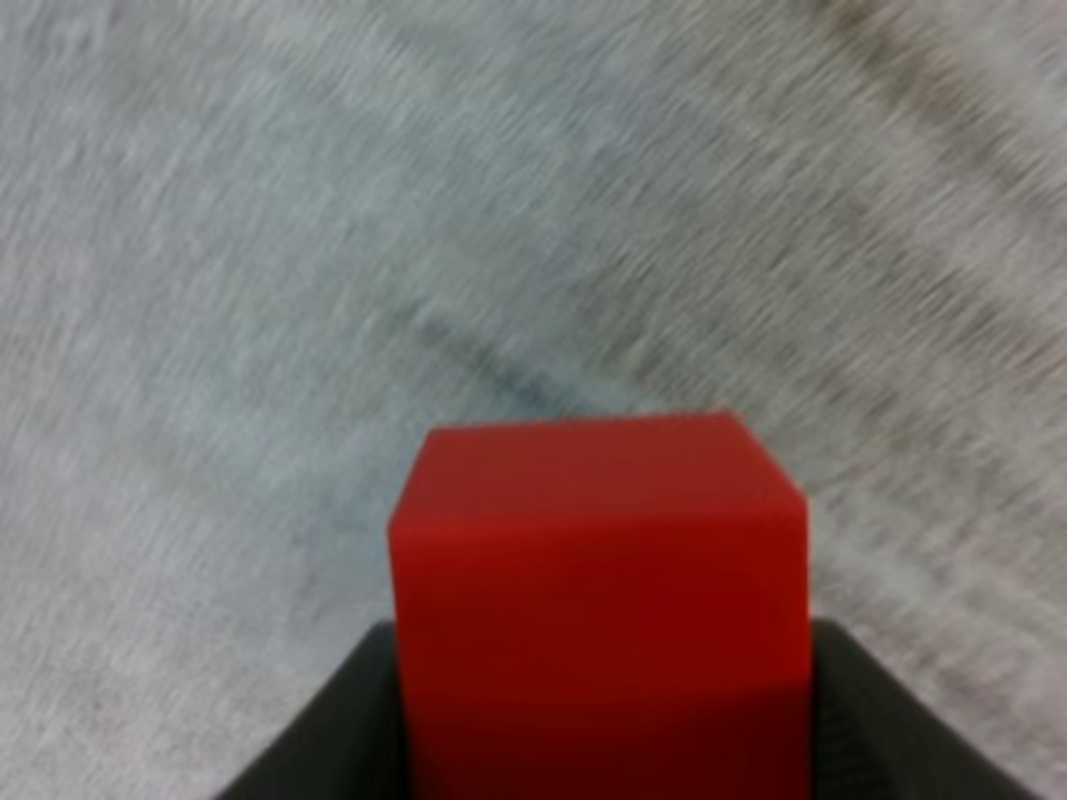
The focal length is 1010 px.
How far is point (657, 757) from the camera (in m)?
0.103
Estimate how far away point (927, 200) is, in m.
0.246
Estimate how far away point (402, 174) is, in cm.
24.6
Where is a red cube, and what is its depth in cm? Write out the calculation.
Position in the image: (602, 574)
Edges: (398, 619), (808, 604)
Apparent span = sqrt((808 - 398)**2 + (619 - 604)**2) = 410 px
True span ~ 4.1 cm
Distance from the camera = focal length * true span / apparent span = 1010 * 4.1 / 410 = 10.1 cm
